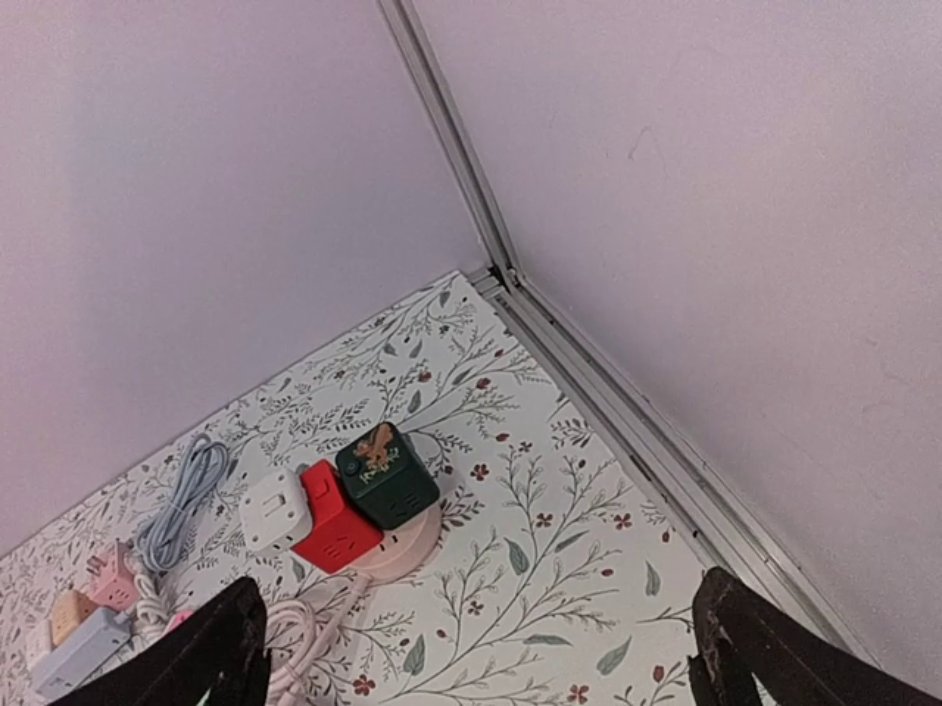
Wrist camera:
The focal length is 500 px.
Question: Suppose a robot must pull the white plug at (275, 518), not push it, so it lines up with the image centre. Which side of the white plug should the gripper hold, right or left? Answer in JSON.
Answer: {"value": "right"}

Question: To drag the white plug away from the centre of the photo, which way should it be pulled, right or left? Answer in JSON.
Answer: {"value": "left"}

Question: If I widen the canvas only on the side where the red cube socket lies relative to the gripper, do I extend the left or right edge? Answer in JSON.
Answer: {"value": "left"}

